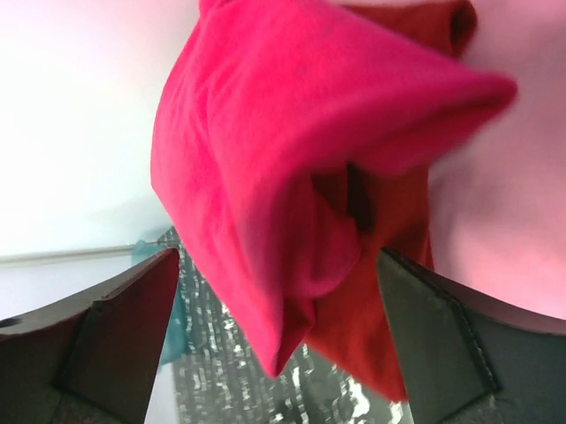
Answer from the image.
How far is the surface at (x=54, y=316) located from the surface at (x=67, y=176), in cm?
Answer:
It comes to 47.0 cm.
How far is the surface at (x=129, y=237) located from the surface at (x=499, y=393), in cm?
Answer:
It comes to 98.6 cm.
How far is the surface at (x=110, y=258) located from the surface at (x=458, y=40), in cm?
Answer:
It comes to 115.4 cm.
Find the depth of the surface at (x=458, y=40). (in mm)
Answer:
125 mm, roughly.
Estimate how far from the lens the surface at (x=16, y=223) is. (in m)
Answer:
It's 0.604 m away.
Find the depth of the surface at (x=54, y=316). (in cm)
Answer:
8.1 cm.
